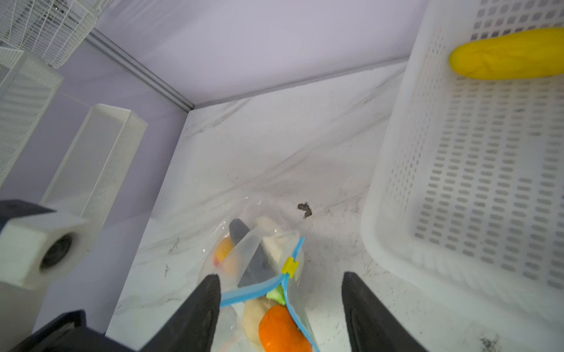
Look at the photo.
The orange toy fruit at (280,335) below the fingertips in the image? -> Yes.
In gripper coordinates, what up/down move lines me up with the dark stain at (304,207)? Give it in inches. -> In the gripper's frame, the vertical correction needed to align with the dark stain at (304,207) is 5.2 in down.
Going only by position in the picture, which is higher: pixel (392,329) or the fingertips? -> In the picture, the fingertips appear higher than pixel (392,329).
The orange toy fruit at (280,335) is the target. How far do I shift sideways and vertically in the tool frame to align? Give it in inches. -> Move 0.2 in to the right and 5.8 in down.
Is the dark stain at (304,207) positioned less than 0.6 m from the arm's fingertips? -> yes
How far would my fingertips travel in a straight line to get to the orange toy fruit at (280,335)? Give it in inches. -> I'd put it at 6.1 in.
